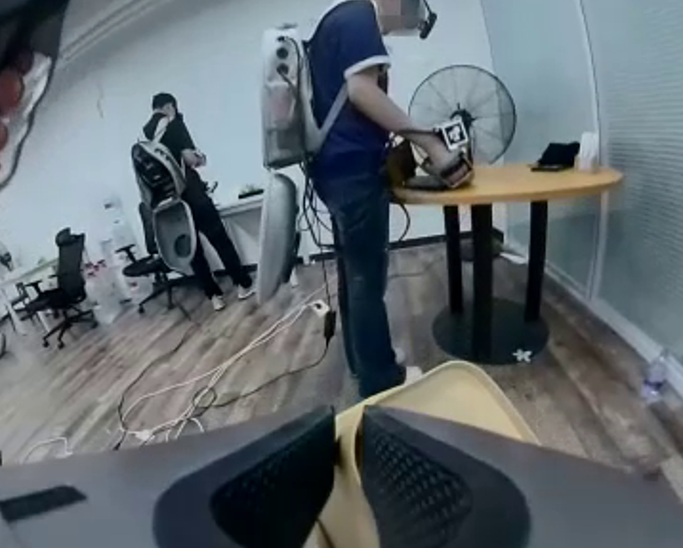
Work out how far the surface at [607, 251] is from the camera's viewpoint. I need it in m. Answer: 1.02 metres
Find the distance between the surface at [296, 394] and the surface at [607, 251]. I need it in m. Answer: 1.55 metres
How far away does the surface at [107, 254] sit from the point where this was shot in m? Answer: 2.81 metres
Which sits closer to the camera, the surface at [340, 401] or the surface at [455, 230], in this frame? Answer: the surface at [340, 401]
